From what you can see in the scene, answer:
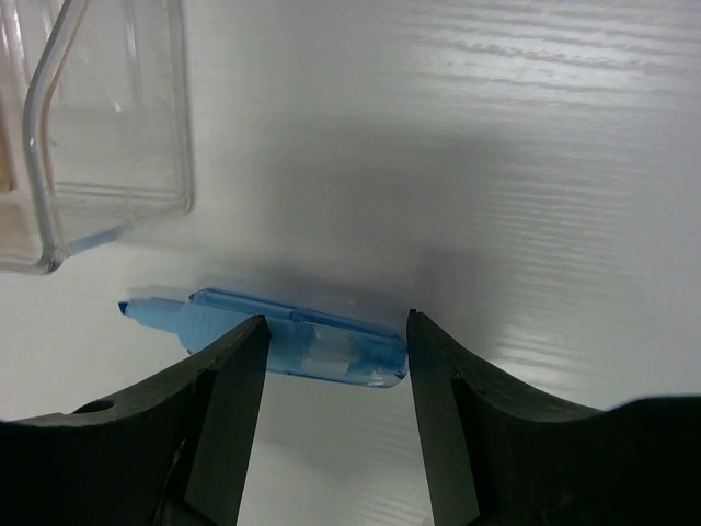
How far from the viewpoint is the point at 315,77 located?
0.136 metres

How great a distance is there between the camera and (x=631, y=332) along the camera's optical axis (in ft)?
0.450

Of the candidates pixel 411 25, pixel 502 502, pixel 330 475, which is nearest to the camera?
pixel 502 502

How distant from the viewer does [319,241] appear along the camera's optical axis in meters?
0.152

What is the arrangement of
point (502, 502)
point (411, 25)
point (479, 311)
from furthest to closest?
point (479, 311)
point (411, 25)
point (502, 502)

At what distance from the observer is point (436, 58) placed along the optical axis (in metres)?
0.127

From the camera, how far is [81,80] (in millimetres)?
154

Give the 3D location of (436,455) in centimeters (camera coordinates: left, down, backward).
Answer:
(-1.9, 4.2, -9.6)

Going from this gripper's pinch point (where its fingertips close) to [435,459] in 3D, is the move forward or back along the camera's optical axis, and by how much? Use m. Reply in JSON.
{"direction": "back", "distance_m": 0.052}

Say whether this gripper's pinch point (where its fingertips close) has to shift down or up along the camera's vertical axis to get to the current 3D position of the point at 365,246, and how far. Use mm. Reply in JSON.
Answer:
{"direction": "up", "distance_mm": 26}

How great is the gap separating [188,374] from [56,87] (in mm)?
133

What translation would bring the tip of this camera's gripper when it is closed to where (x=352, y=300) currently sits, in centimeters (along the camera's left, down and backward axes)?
(-0.5, -0.7, -0.7)

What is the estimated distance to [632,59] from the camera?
0.116m

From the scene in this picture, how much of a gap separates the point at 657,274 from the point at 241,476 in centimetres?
13.3

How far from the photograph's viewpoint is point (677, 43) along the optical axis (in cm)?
11.3

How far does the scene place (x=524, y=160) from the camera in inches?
5.10

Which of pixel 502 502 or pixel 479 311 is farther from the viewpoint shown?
pixel 479 311

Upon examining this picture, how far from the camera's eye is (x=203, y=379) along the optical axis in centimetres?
8.9

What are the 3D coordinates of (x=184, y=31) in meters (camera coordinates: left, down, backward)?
(0.055, -0.077, -0.141)

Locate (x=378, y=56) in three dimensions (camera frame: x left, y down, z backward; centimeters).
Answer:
(-0.8, -6.3, -13.0)

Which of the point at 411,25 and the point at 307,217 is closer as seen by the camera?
the point at 411,25

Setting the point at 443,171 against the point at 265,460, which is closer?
the point at 443,171

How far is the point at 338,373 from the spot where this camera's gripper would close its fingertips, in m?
0.018

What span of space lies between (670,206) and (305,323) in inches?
4.66

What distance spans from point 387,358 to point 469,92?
88 mm

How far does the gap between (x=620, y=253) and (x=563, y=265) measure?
0.016 metres

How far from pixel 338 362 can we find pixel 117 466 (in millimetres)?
97
